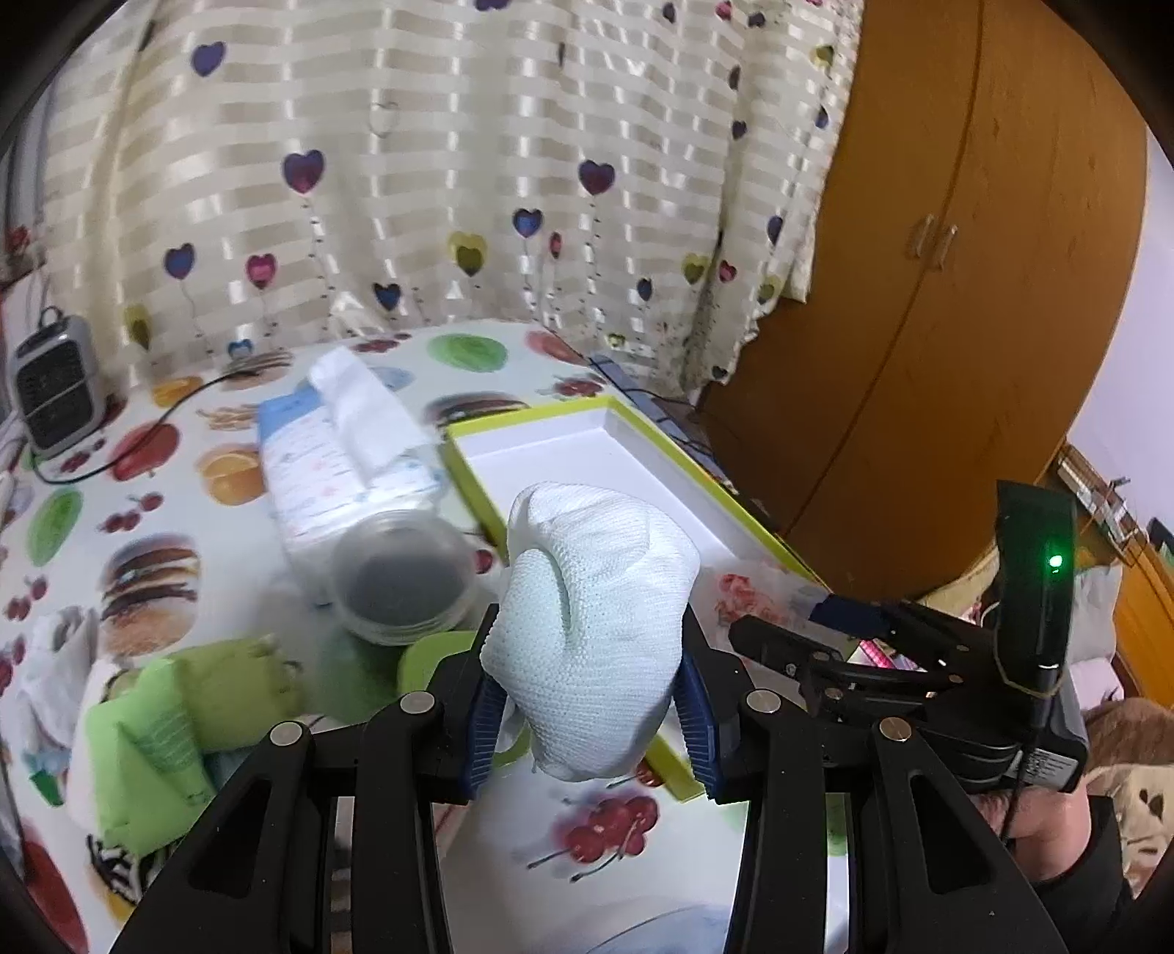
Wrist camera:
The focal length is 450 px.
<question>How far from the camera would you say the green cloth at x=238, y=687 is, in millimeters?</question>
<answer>approx. 132 mm</answer>
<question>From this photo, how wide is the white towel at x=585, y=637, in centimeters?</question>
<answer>approx. 4.1 cm</answer>
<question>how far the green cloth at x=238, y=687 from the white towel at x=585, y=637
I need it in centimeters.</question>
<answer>approx. 15.6 cm</answer>
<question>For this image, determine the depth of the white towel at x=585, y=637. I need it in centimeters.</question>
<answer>approx. 9.0 cm</answer>
